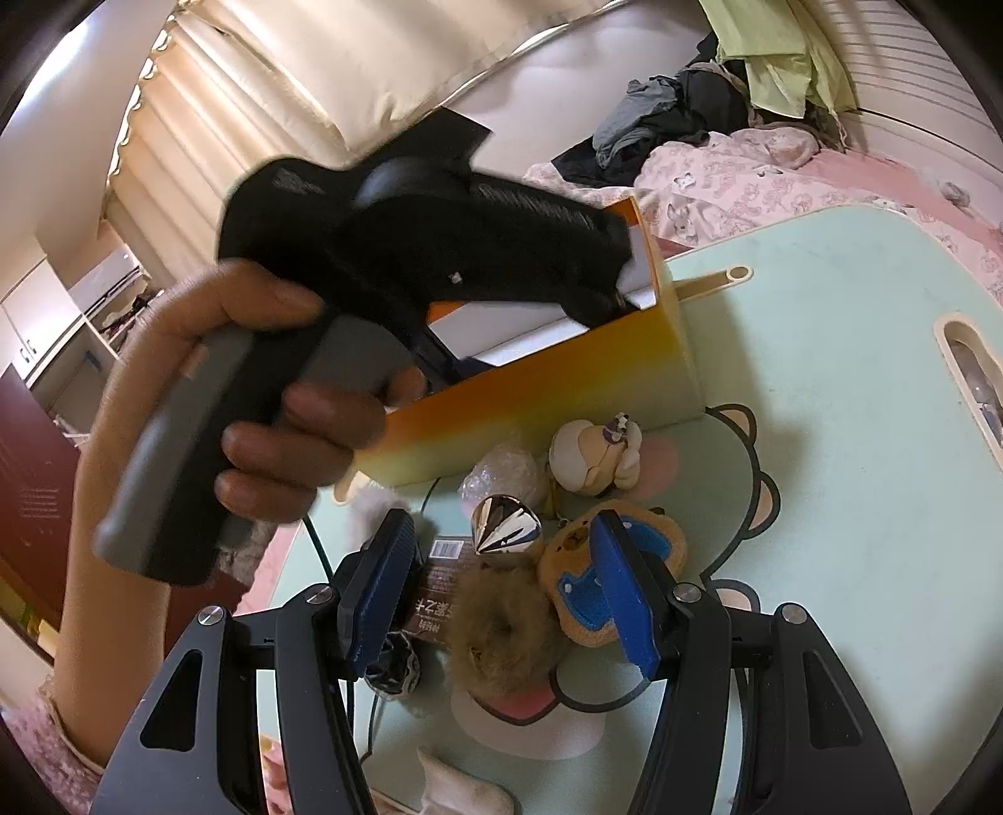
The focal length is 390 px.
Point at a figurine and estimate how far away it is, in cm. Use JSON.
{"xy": [590, 456], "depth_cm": 14.8}
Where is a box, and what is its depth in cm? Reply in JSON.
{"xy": [635, 366], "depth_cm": 14.6}
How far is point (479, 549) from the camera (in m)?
0.153
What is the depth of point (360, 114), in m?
1.027
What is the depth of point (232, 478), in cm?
8.0
